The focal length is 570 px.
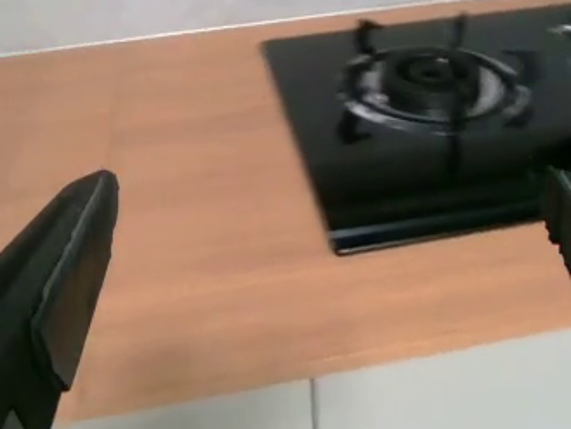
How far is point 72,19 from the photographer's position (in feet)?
2.437

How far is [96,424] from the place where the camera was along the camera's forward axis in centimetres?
39.3

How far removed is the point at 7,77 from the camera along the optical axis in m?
0.689

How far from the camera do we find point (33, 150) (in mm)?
611

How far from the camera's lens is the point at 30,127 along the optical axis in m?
0.633

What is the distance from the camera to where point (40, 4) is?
2.377 feet

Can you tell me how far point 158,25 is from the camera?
766 millimetres

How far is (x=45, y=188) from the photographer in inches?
22.23
